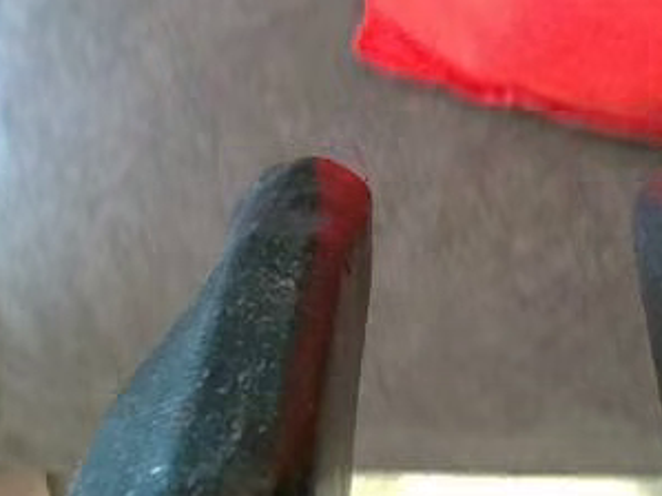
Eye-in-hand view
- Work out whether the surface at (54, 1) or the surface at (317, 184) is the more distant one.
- the surface at (54, 1)
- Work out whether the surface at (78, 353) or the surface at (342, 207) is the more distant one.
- the surface at (78, 353)
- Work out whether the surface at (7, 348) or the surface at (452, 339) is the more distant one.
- the surface at (7, 348)
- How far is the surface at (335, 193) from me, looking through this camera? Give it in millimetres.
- 88 millimetres
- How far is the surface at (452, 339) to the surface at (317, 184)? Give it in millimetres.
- 173 millimetres
